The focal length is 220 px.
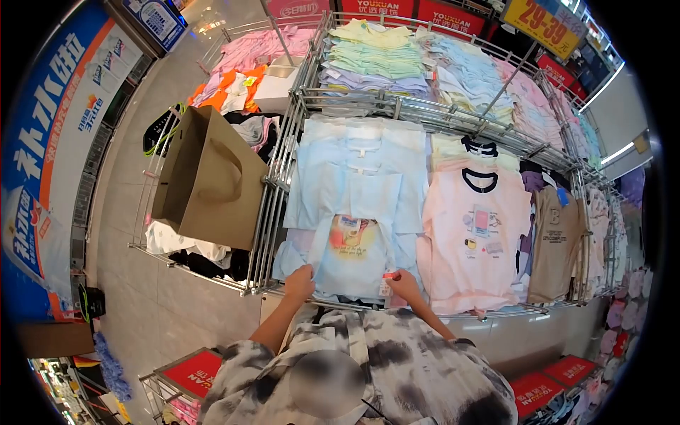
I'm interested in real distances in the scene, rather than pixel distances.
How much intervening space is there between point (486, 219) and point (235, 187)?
0.846 meters

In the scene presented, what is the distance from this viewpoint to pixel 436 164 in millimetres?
730

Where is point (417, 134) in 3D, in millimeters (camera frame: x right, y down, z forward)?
(356, -329, 765)

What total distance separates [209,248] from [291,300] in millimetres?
356

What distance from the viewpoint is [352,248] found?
0.710m

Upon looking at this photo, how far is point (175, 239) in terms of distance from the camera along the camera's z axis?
2.473ft

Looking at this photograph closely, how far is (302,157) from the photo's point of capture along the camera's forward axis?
78.9 centimetres

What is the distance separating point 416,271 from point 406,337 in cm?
38.5

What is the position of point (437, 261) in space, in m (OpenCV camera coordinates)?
(0.366, 0.148, 0.653)

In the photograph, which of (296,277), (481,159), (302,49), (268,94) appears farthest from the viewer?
(302,49)

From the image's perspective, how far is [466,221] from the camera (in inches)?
26.81

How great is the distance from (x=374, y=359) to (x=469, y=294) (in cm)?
49.6

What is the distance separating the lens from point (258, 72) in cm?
91.3

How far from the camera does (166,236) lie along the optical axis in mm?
760

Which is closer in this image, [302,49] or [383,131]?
[383,131]

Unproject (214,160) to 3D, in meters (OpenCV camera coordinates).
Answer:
(-0.237, -0.119, 0.398)

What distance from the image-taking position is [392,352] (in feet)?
0.990

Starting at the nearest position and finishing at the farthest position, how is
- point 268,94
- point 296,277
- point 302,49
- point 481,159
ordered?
point 296,277 → point 481,159 → point 268,94 → point 302,49

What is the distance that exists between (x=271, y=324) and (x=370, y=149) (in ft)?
2.186

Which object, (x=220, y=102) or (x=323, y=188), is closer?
(x=323, y=188)

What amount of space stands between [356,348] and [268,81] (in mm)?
1007

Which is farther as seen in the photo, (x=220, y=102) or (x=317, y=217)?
(x=220, y=102)

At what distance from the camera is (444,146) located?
0.743 metres
